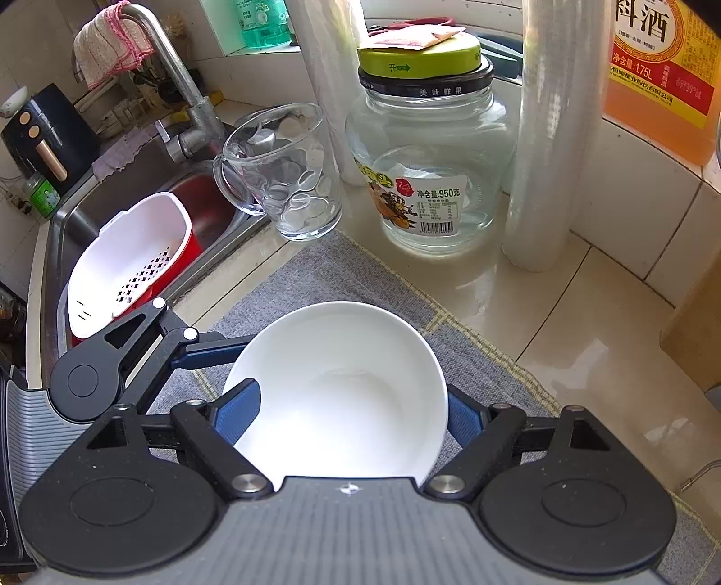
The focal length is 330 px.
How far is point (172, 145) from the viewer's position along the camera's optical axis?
1.211 ft

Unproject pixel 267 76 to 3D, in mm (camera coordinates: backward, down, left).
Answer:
(-407, -352, 123)

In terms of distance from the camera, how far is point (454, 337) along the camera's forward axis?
8.07 inches

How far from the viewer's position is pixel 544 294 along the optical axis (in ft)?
0.685

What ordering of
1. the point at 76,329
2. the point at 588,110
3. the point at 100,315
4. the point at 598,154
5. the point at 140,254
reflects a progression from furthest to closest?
the point at 140,254 → the point at 100,315 → the point at 76,329 → the point at 598,154 → the point at 588,110

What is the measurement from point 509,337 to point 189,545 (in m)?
0.207

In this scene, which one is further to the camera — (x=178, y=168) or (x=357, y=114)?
(x=178, y=168)

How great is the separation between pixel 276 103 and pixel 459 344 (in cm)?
46.1

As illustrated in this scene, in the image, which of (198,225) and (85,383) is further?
(198,225)

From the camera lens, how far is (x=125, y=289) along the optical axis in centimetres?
40.9

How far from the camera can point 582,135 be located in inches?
4.98

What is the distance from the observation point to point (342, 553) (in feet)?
0.127

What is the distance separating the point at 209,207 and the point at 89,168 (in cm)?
63.3

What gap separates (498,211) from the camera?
0.819 ft

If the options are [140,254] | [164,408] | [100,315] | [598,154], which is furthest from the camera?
[140,254]

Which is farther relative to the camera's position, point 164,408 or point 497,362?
point 164,408

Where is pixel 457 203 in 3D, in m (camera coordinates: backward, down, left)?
(-0.195, -0.066, -0.068)

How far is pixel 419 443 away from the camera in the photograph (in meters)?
0.120

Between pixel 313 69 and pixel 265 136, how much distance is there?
0.219 feet

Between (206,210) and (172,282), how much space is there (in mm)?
116

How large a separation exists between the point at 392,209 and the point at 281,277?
103 mm

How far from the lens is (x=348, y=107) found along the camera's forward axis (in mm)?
223

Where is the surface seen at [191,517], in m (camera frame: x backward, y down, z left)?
(-0.044, 0.035, 0.027)
